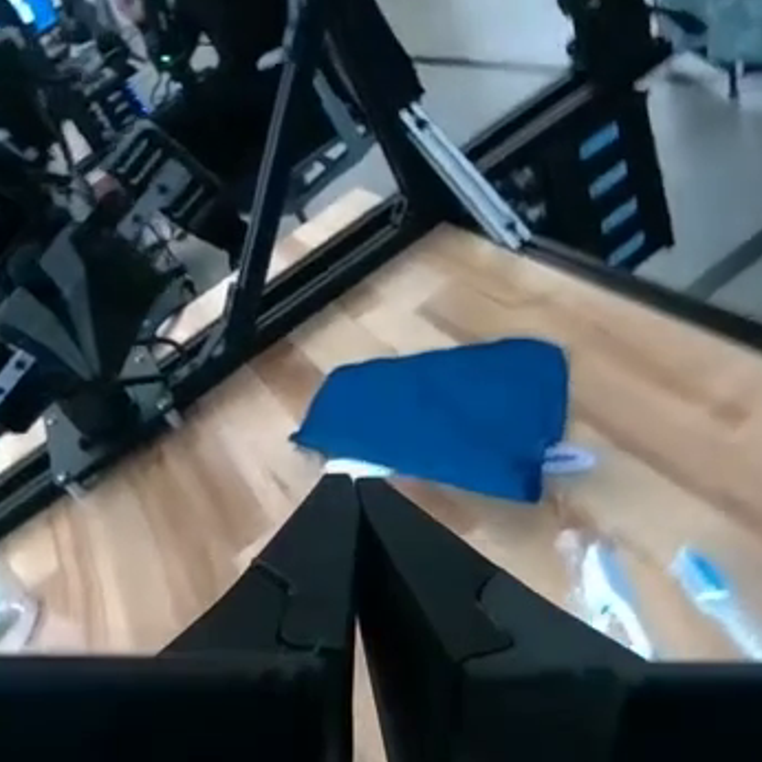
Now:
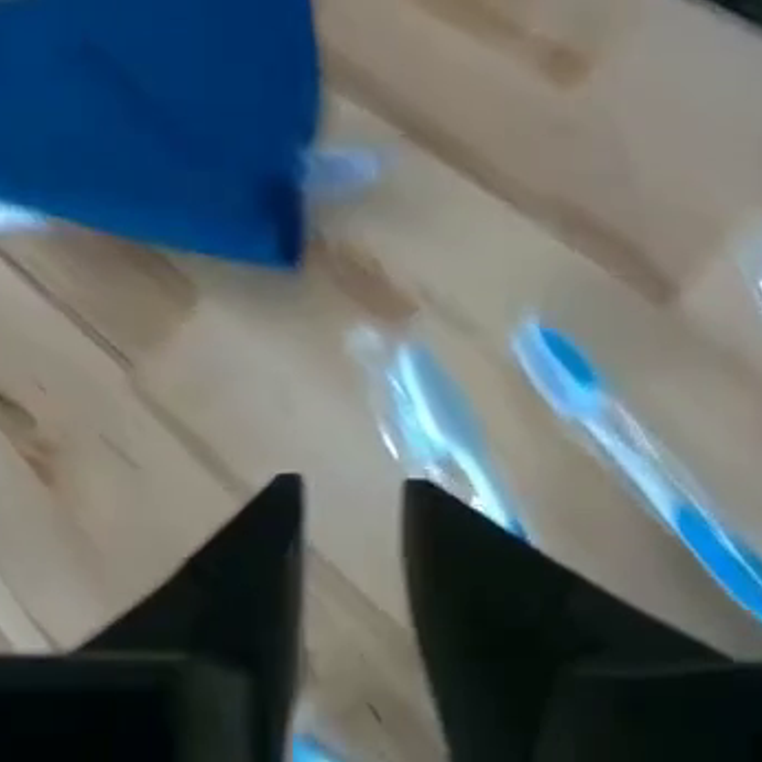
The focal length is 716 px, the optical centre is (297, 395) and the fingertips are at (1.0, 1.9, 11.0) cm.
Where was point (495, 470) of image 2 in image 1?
[646, 625]
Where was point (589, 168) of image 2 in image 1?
[743, 472]
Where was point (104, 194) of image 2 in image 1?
[423, 457]
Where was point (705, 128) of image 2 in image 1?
out of view
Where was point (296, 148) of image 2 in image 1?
[543, 445]
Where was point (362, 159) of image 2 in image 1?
[585, 455]
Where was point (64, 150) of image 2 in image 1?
[403, 436]
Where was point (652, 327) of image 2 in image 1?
out of view
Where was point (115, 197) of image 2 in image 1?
[430, 459]
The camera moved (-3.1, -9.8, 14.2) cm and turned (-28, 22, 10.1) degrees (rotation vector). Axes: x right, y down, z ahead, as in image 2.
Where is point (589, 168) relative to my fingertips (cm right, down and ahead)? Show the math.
In image 1: (743, 472)
Lens distortion: small
Without the rotation = (743, 472) rotated by (28, -22, -10.1) degrees = (417, 66)
Disparity in x = 417 − 589 = -172 px
Pixels from centre = 417 − 297 = 120 px
Depth = (focal length × move right − pixels from centre × move ahead) ÷ disparity = (716 × (-3.1) − 120 × 14.2) ÷ (-172) = (-2219.6 − 1704) ÷ (-172) = -3923.6 ÷ (-172) = 22.8 cm
Right of the camera = (x − centre x) × depth ÷ focal length = (589 − 297) × 22.8 ÷ 716 = 9.3 cm
Down from the camera = (y − centre y) × depth ÷ focal length = (168 − 395) × 22.8 ÷ 716 = -7.2 cm
From the fingertips = (right, down, depth) − fingertips = (9.3, -7.2, 22.8) − (1.0, 1.9, 11.0) = (8.3, -9.1, 11.8) cm
Between the fingers? no
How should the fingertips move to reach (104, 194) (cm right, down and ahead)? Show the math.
In image 1: (423, 457)
Lens distortion: small
Without the rotation = (423, 457) rotated by (28, -22, -10.1) degrees = (115, 87)
Disparity in y = 87 − 194 = -107 px
Pixels from centre = 87 − 395 = -308 px
Depth = (focal length × move down − pixels from centre × move ahead) ÷ disparity = (716 × (-9.8) − (-308) × 14.2) ÷ (-107) = (-7016.8 − (-4373.6)) ÷ (-107) = -2643.2 ÷ (-107) = 24.7 cm
Right of the camera = (x − centre x) × depth ÷ focal length = (104 − 297) × 24.7 ÷ 716 = -6.7 cm
Down from the camera = (y − centre y) × depth ÷ focal length = (194 − 395) × 24.7 ÷ 716 = -6.9 cm
From the fingertips = (right, down, depth) − fingertips = (-6.7, -6.9, 24.7) − (1.0, 1.9, 11.0) = (-7.7, -8.8, 13.7) cm
Between the fingers? no
